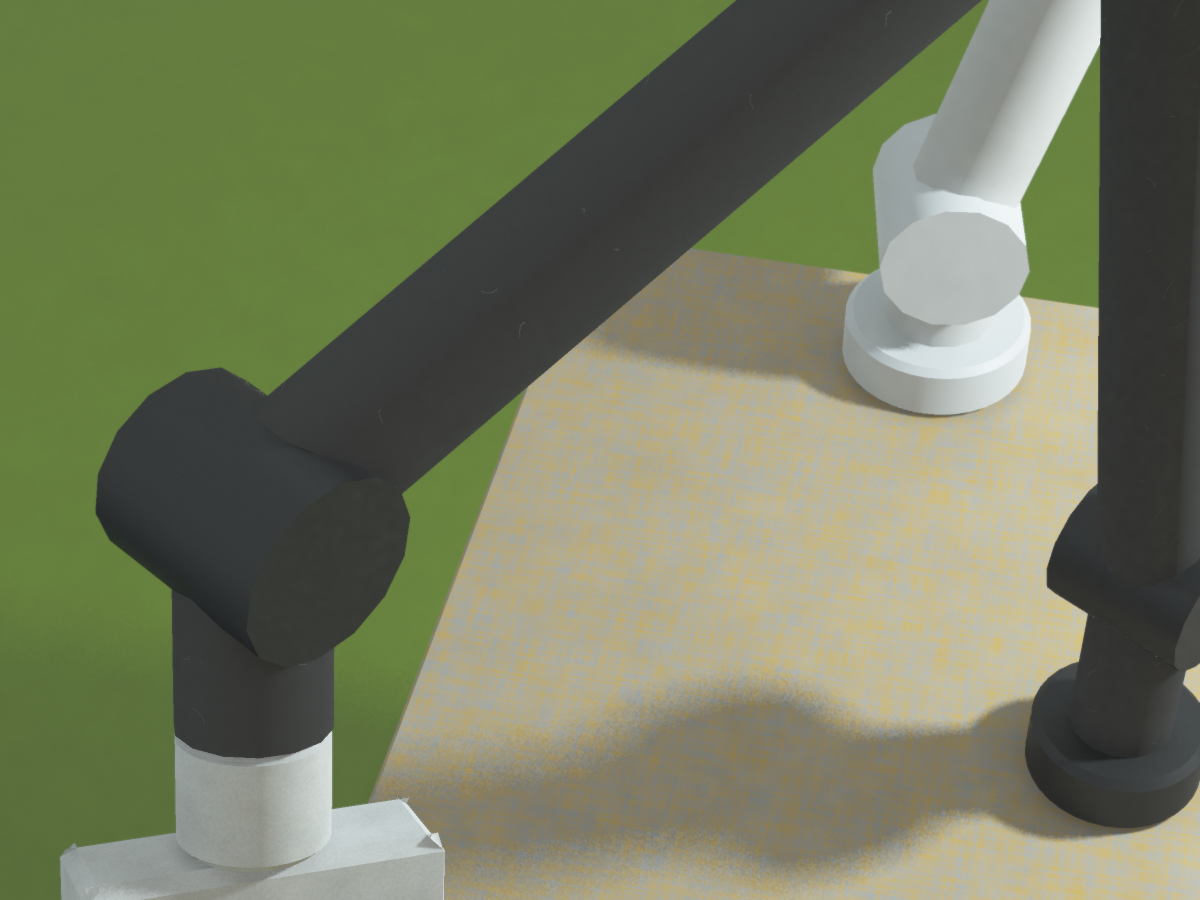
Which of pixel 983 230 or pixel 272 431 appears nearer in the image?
pixel 272 431

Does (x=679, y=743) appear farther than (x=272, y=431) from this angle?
Yes

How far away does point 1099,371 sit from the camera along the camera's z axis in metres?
1.076

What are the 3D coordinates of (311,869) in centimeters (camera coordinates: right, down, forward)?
(-9.1, 13.3, 82.5)

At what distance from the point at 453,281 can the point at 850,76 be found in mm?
137

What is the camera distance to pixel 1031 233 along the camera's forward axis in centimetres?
271.3

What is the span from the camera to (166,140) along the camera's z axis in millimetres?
2830

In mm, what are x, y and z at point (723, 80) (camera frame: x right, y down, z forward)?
(37, -112, 789)

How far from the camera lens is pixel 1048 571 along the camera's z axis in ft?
3.919

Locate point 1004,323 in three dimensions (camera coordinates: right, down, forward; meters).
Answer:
(0.229, -0.072, 1.477)

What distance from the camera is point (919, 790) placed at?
4.191 feet

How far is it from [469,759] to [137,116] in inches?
67.41

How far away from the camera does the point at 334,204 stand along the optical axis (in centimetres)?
274.9

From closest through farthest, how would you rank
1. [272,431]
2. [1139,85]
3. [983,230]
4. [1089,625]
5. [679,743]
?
[272,431] < [1139,85] < [1089,625] < [679,743] < [983,230]

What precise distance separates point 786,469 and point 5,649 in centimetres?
106.9

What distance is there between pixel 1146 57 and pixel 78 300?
1870 mm

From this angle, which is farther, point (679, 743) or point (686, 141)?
point (679, 743)

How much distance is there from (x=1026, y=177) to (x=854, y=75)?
0.612 metres

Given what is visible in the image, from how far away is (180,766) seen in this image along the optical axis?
81.2cm

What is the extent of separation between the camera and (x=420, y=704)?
1.318 metres

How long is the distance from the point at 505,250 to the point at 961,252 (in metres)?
0.655

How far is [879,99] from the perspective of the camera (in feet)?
9.460

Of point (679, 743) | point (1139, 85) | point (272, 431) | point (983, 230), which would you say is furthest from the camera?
point (983, 230)
